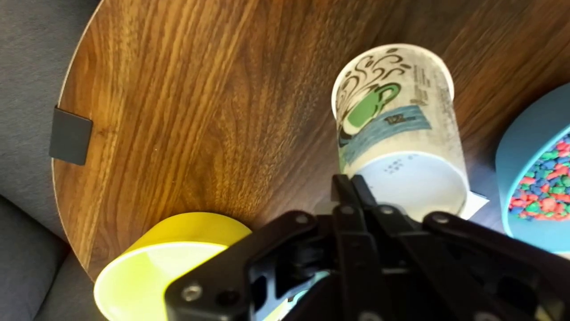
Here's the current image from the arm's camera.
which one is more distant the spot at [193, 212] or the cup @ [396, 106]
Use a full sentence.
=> When the spot at [193, 212] and the cup @ [396, 106] are compared by camera distance, the farther is the spot at [193, 212].
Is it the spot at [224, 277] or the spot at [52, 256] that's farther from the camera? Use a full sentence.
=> Of the spot at [224, 277] and the spot at [52, 256], the one with the larger depth is the spot at [52, 256].
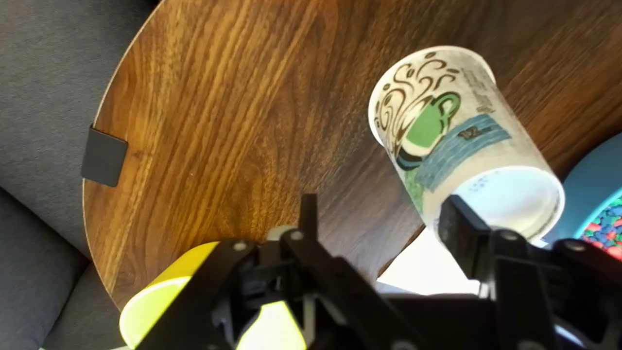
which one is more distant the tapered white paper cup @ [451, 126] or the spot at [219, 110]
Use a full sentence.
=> When the tapered white paper cup @ [451, 126] and the spot at [219, 110] are compared by camera distance, the farther is the spot at [219, 110].
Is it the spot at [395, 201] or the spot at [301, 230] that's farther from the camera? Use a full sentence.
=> Of the spot at [395, 201] and the spot at [301, 230], the one with the larger depth is the spot at [395, 201].
